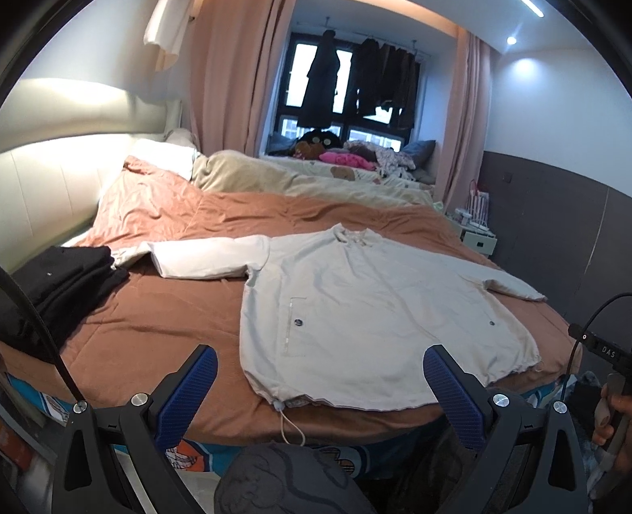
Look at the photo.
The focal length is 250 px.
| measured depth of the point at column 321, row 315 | 0.430 m |
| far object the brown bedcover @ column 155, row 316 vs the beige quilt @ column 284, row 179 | the beige quilt |
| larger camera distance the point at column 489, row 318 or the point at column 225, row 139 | the point at column 225, row 139 |
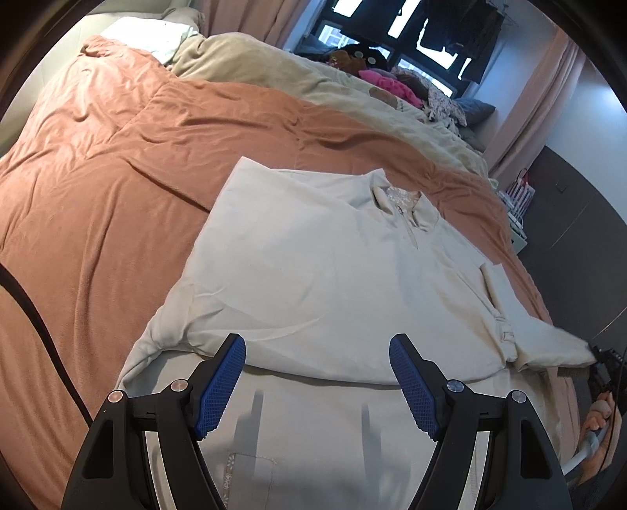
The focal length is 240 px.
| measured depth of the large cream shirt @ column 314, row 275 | 0.242 m |
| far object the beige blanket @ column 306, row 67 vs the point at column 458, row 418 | the beige blanket @ column 306, row 67 |
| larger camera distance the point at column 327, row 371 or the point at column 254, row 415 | the point at column 327, row 371 |
